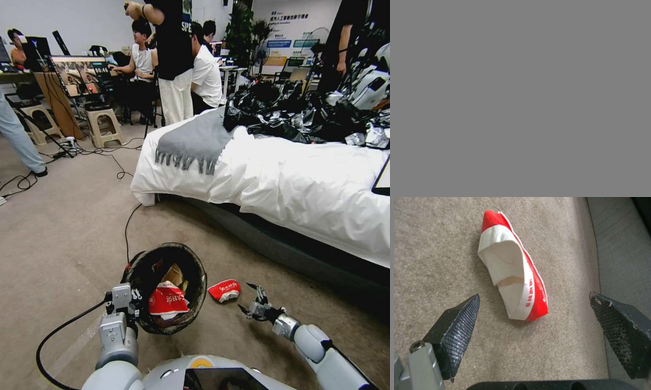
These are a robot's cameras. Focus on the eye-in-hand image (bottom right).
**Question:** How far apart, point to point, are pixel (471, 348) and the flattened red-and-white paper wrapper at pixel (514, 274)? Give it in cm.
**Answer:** 10.6 centimeters

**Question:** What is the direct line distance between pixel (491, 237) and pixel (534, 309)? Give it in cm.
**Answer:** 11.5 centimeters

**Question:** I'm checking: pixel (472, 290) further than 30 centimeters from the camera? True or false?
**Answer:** false

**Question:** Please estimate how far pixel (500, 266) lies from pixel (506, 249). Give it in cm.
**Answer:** 2.4 centimeters

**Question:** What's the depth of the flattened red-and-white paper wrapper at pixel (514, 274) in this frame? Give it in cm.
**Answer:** 21.2 centimeters

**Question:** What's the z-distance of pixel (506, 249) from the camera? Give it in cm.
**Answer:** 20.4 centimeters

